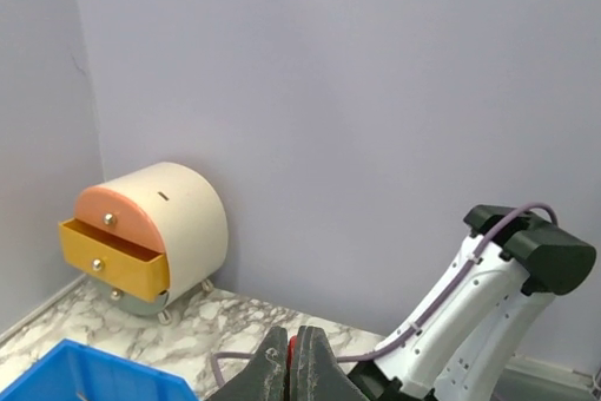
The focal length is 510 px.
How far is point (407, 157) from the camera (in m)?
0.84
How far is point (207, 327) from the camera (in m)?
0.97
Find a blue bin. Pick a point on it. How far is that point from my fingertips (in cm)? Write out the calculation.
Where the fingertips would meet: at (297, 338), depth ~ 14.9 cm
Blue bin: at (121, 386), depth ~ 74.2 cm
Ahead = object depth - fingertip depth = 74.2 - 14.9 = 59.3 cm
Right of the fingertips ~ -28.6 cm
Down from the fingertips ~ 14.5 cm
Distance = sqrt(ahead**2 + right**2 + down**2) = sqrt(59.3**2 + (-28.6)**2 + 14.5**2) = 67.4 cm
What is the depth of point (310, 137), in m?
0.88
